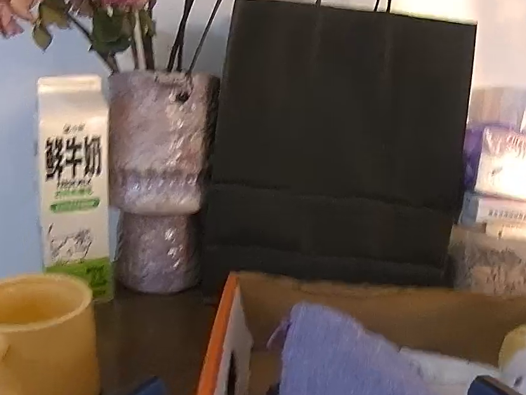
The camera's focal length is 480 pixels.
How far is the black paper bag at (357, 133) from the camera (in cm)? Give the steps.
Physical span ~ 24.9 cm
Opposite edges: (217, 121), (462, 143)
Span in pixels = sqrt((462 - 217)**2 + (143 - 121)**2) = 246 px
Depth = focal length * physical span / span in pixels = 480 * 24.9 / 246 = 48.6 cm
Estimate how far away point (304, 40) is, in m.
0.441
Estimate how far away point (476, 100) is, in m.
0.534
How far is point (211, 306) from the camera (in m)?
0.498
